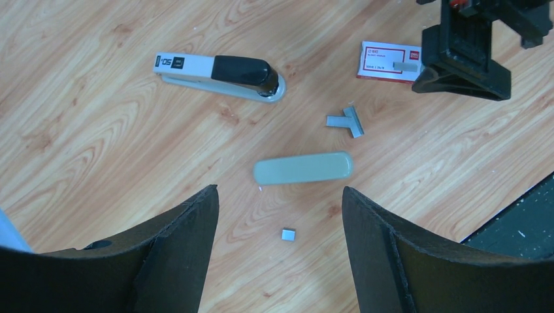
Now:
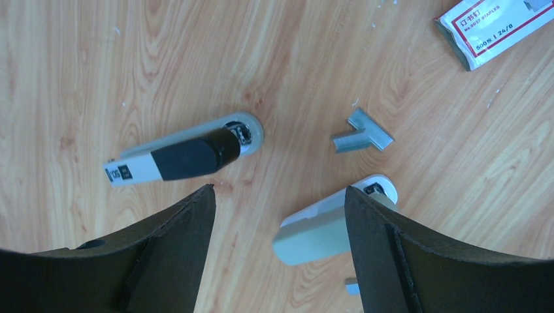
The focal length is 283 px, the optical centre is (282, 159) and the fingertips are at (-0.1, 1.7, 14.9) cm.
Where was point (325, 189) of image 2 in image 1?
[304, 149]
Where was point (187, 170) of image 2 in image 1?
[238, 76]
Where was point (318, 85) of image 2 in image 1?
[335, 81]
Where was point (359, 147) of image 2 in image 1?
[341, 128]
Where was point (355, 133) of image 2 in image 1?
[344, 117]
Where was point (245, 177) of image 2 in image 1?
[253, 118]
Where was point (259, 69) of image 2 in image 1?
[304, 56]
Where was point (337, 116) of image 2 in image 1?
[336, 105]
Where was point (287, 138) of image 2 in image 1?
[298, 104]
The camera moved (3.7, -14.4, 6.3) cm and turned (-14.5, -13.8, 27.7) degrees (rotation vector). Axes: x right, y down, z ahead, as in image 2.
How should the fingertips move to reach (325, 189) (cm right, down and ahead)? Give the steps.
In image 1: (304, 149)
Lens distortion: small
Corrected for the turn = (304, 149) rotated by (14.5, 13.8, -27.7) degrees = (349, 48)
Disparity in y = 48 - 189 = -141 px
Pixels from centre = 48 - 159 = -111 px
Depth = (focal length * move down - pixels from centre * move ahead) / disparity = (283 * (-14.4) - (-111) * 6.3) / (-141) = (-4075.2 - (-699.3)) / (-141) = -3375.9 / (-141) = 23.9 cm
Right of the camera = (x - centre x) * depth / focal length = (325 - 282) * 23.9 / 283 = 3.6 cm
Down from the camera = (y - centre y) * depth / focal length = (189 - 159) * 23.9 / 283 = 2.5 cm
From the fingertips = (right, down, depth) - fingertips = (3.6, 2.5, 23.9) - (-0.1, 1.7, 14.9) = (3.7, 0.8, 9.0) cm
Between the fingers? no
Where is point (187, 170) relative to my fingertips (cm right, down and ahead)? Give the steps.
In image 1: (238, 76)
Lens distortion: small
Corrected for the turn = (238, 76) rotated by (14.5, 13.8, -27.7) degrees = (249, 13)
Disparity in y = 13 - 170 = -157 px
Pixels from centre = 13 - 159 = -146 px
Depth = (focal length * move down - pixels from centre * move ahead) / disparity = (283 * (-14.4) - (-146) * 6.3) / (-157) = (-4075.2 - (-919.8)) / (-157) = -3155.4 / (-157) = 20.1 cm
Right of the camera = (x - centre x) * depth / focal length = (187 - 282) * 20.1 / 283 = -6.7 cm
Down from the camera = (y - centre y) * depth / focal length = (170 - 159) * 20.1 / 283 = 0.8 cm
From the fingertips = (right, down, depth) - fingertips = (-6.7, 0.8, 20.1) - (-0.1, 1.7, 14.9) = (-6.6, -0.9, 5.2) cm
Between the fingers? no
